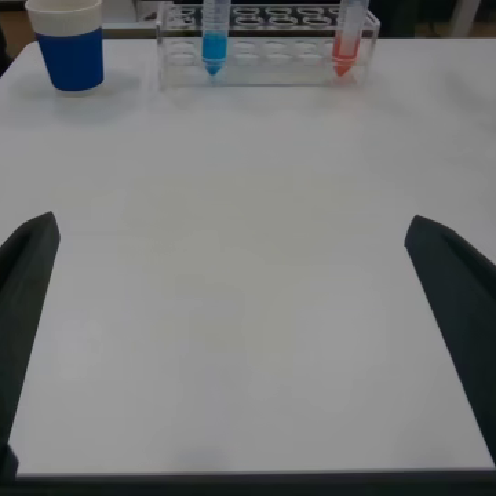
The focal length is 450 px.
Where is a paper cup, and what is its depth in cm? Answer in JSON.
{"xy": [65, 19], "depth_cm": 43.4}
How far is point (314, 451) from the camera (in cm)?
21.7
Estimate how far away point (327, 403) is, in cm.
23.5
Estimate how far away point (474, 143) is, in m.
0.42
